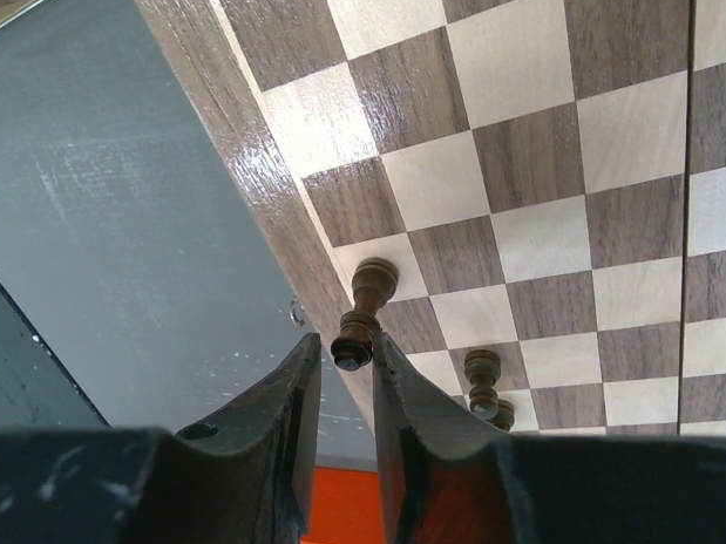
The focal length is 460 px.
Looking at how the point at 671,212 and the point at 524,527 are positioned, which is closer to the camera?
the point at 524,527

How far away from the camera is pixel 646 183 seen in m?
0.142

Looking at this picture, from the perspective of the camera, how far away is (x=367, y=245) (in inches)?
6.86

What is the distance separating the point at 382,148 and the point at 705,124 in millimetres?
92

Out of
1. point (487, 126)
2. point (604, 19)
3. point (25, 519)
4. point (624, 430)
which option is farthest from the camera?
point (624, 430)

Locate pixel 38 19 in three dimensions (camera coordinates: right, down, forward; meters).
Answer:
(-0.121, -0.094, 0.169)

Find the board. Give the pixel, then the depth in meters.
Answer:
[535, 169], 0.145 meters

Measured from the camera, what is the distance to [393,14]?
0.414 feet

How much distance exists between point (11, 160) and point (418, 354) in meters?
0.207

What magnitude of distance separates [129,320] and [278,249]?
0.445ft

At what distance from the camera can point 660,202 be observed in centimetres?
14.4

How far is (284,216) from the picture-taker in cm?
17.3

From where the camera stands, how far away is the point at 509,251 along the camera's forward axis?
16.5 cm

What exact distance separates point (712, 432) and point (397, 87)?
201 millimetres

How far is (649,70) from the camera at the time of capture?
124 millimetres

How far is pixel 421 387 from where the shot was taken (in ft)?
0.319

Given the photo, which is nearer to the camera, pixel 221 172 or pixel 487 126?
pixel 487 126

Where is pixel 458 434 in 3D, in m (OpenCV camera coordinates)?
(0.015, 0.025, 0.072)
